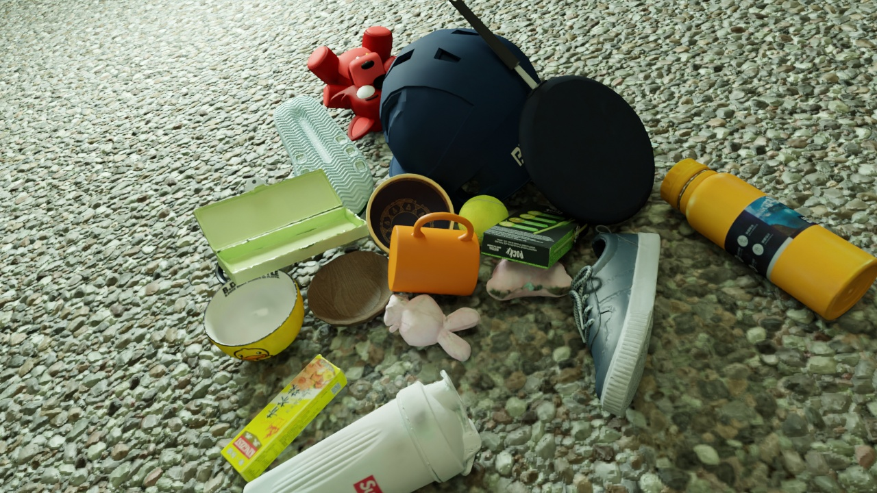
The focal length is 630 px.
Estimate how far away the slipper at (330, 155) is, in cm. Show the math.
Opposite edges: (277, 107), (361, 213)
Physical size across the line of sight ≈ 20.5 cm
Apparent size = √((361 - 277)² + (213 - 107)²) = 135 px
Depth = focal length × physical size / apparent size = 630 × 20.5 / 135 = 95.7 cm
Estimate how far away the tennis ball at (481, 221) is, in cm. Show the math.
Opposite edges: (474, 232), (503, 203)
Physical size across the line of sight ≈ 5.2 cm
Apparent size = √((503 - 474)² + (232 - 203)²) = 41 px
Depth = focal length × physical size / apparent size = 630 × 5.2 / 41 = 79.9 cm
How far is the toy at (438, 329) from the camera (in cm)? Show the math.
Opposite edges: (383, 319), (470, 346)
Physical size across the line of sight ≈ 10.4 cm
Apparent size = √((470 - 383)² + (346 - 319)²) = 91 px
Depth = focal length × physical size / apparent size = 630 × 10.4 / 91 = 72.0 cm
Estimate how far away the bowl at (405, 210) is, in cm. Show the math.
Opposite edges: (366, 224), (446, 192)
Physical size across the line of sight ≈ 11.2 cm
Apparent size = √((446 - 366)² + (224 - 192)²) = 86 px
Depth = focal length × physical size / apparent size = 630 × 11.2 / 86 = 82.0 cm
